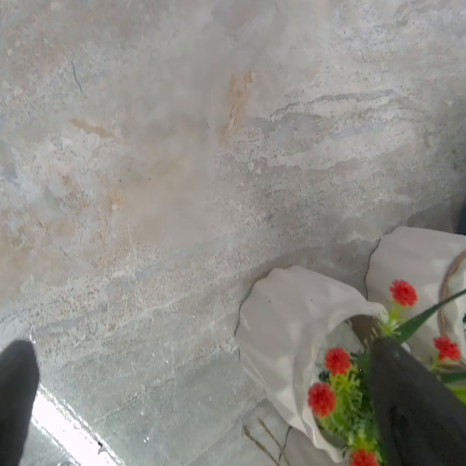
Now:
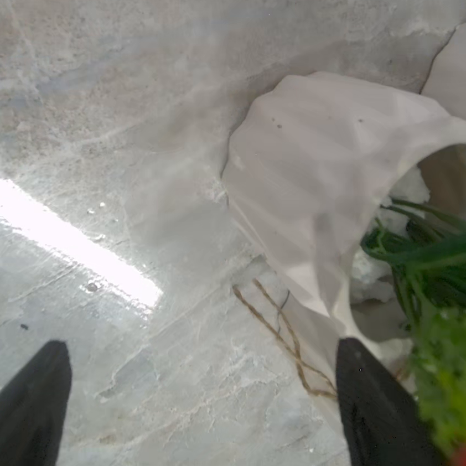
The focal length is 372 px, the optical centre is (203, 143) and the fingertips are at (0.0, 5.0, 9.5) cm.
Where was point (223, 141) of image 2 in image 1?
[236, 310]
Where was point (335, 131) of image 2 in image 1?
[298, 305]
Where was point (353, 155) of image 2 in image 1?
[307, 320]
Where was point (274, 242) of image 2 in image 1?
[269, 376]
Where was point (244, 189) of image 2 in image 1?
[249, 342]
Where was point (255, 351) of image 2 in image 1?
out of view
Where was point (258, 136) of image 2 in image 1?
[256, 307]
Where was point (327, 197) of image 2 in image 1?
[295, 345]
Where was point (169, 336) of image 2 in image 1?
out of view
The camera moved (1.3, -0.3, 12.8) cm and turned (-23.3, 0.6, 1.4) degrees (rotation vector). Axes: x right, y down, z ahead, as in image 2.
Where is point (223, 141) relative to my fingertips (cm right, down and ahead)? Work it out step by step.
Match in image 1: (236, 310)
Lens distortion: small
With the camera's turn undone = (236, 310) rotated by (23.3, -0.6, -1.4) degrees = (231, 148)
Shift in x = 231 - 223 = 8 px, too small to triangulate
Estimated depth ≈ 17.7 cm
Right of the camera = (x - centre x) · depth / focal length = (223 - 203) · 17.7 / 372 = 1.0 cm
Down from the camera = (y - centre y) · depth / focal length = (141 - 143) · 17.7 / 372 = -0.1 cm
From the fingertips = (right, down, depth) - fingertips = (1.0, -0.1, 17.7) - (0.0, 5.0, 9.5) = (1.0, -5.1, 8.2) cm
Would the fingertips close on that exact spot? no
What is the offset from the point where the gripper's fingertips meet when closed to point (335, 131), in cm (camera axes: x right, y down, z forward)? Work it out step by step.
Match in image 1: (298, 305)
Lens distortion: small
With the camera's turn undone = (298, 305) rotated by (23.3, -0.6, -1.4) degrees = (288, 142)
Shift in x = 288 - 335 = -47 px
Pixels from centre = 288 - 203 = 85 px
Depth = (focal length · move right - pixels from centre · move ahead) / shift = (372 · 1.3 - 85 · 12.8) / (-47) = (483.6 - 1088) / (-47) = -604.4 / (-47) = 12.9 cm
Right of the camera = (x - centre x) · depth / focal length = (335 - 203) · 12.9 / 372 = 4.6 cm
Down from the camera = (y - centre y) · depth / focal length = (131 - 143) · 12.9 / 372 = -0.4 cm
From the fingertips = (right, down, depth) - fingertips = (4.6, -0.4, 12.9) - (0.0, 5.0, 9.5) = (4.6, -5.4, 3.4) cm
Would the fingertips close on that exact spot? no
